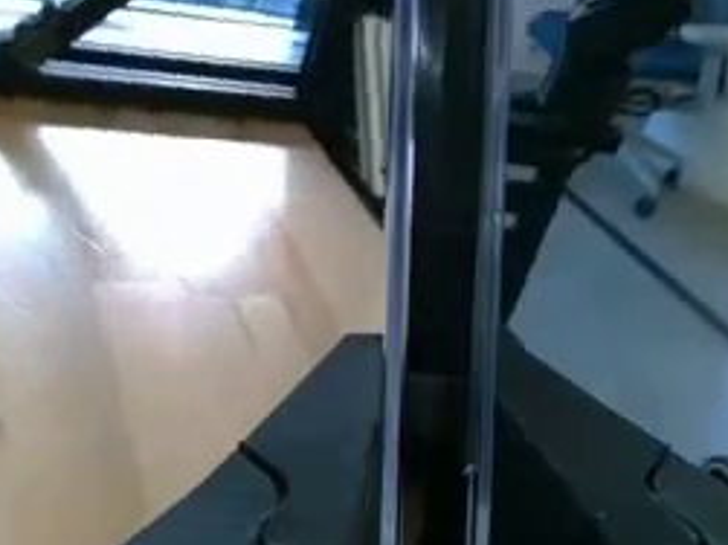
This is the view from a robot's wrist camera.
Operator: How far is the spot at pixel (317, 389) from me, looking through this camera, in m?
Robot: 0.087 m
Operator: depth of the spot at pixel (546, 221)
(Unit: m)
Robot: 0.822 m
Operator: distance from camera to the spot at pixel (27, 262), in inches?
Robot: 17.8 in
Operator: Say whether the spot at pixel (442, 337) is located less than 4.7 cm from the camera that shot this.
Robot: no
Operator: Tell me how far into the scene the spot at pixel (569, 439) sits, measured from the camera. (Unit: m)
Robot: 0.077 m
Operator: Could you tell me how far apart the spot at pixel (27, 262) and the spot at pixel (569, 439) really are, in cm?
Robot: 41.7 cm
